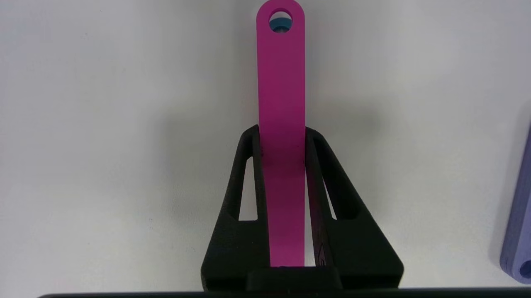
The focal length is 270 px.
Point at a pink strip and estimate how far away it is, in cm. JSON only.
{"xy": [279, 46], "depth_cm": 10.1}
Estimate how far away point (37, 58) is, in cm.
12.4
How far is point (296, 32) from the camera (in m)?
0.100
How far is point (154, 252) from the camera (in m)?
0.138
